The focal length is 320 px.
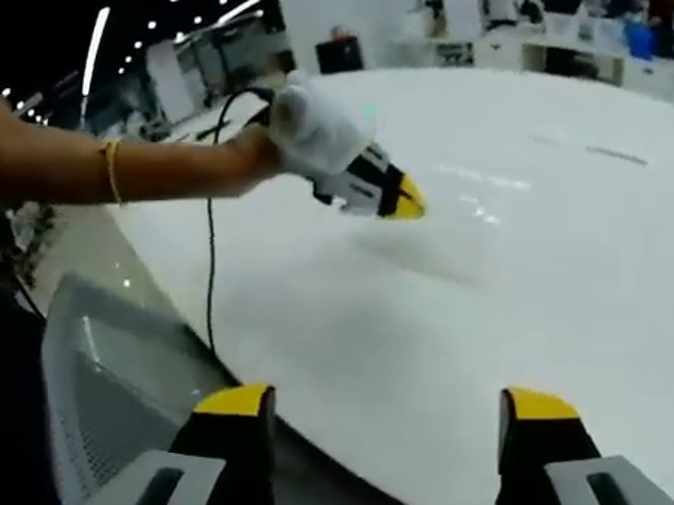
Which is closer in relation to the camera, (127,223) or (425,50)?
(127,223)

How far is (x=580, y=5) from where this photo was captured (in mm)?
1510

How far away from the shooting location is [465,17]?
1.756m

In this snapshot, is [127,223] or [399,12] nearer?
[127,223]

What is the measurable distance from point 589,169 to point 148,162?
1.848 feet

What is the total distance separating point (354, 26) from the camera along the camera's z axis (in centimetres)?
213.8

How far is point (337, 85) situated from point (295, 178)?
2.645 ft

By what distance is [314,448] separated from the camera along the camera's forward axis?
212 mm

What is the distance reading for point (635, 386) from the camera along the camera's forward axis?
14.8cm

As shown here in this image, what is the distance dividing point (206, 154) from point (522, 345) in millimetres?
300

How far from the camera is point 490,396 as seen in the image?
0.199 meters

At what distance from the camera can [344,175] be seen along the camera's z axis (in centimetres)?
27.5

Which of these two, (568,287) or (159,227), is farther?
(159,227)

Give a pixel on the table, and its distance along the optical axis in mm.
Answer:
[622, 348], 175 mm

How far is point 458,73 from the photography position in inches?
37.61

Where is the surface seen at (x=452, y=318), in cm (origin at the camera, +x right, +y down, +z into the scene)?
(10.0, 6.0, 26.2)

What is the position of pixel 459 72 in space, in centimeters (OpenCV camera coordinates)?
(43.9, -67.5, 97.9)

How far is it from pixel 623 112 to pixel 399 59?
251.1 centimetres
